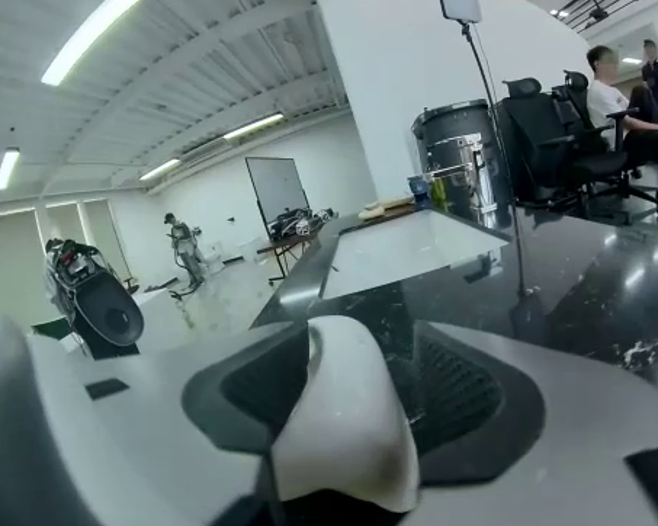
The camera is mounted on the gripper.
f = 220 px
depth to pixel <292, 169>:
365 centimeters
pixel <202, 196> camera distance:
497 centimeters
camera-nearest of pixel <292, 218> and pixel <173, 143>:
pixel <292, 218>
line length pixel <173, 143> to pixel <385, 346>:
529 centimeters
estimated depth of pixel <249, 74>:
233 centimeters
